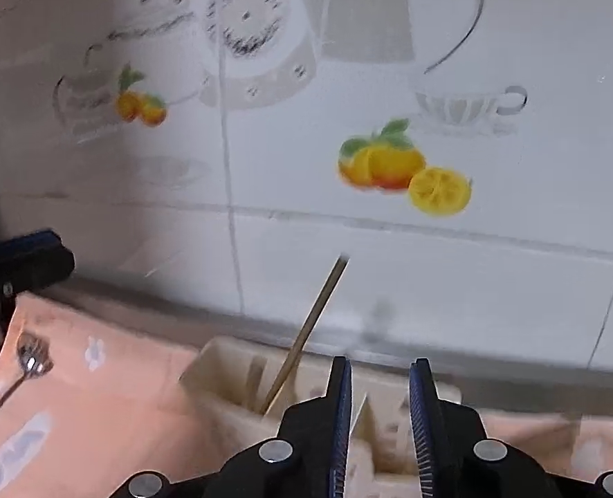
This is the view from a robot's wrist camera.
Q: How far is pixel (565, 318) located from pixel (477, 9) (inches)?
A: I'd say 10 inches.
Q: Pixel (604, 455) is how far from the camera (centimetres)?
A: Close to 29 centimetres.
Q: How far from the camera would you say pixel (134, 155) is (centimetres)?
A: About 39 centimetres from the camera.
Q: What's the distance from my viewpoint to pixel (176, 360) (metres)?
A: The depth is 0.42 metres.
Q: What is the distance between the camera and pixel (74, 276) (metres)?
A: Approximately 0.50 metres.
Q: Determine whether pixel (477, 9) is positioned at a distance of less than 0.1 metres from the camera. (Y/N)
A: N.
